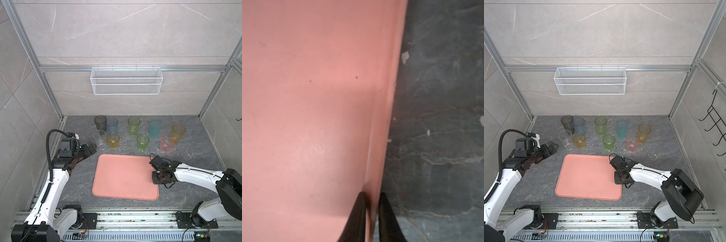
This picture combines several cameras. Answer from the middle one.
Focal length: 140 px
Less than 10cm between the lens and the tray at <388, 100>?

yes

Which is closer to the camera if you compare pixel <347, 193> and pixel <432, 68>?

pixel <432, 68>

Could you work out the distance between pixel <282, 128> and pixel <479, 126>?

12.1cm

Pixel <334, 189> from the tray at <388, 100>, distance?

6.6cm

Checking: how far is pixel <479, 126> from my camera right now?

7.8cm

How far is pixel <440, 77> away from pixel <347, 193>?

9.1cm

Distance from pixel <266, 77> to pixel <432, 68>?

9.4cm

